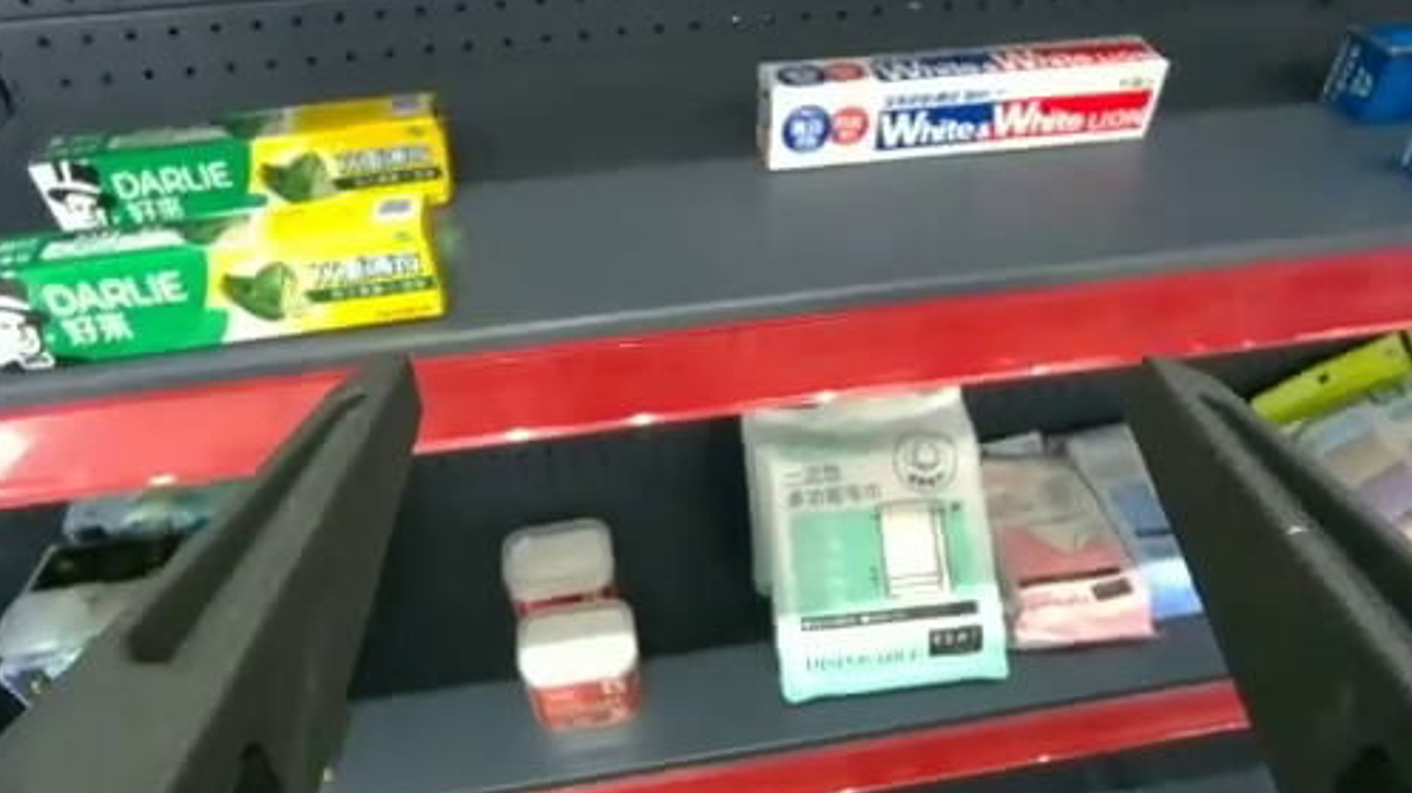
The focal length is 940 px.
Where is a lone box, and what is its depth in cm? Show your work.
Location: (964, 106)
Edges: (760, 117), (1160, 89)
Size in the image = √((1160 - 760)² + (117 - 89)²) = 401 px
Real size ≈ 21.0 cm
Distance from the camera = focal length × real size / size in the image = 940 × 21.0 / 401 = 49.2 cm
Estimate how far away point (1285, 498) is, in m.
0.101
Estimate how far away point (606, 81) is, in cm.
57.8
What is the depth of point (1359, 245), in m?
0.416
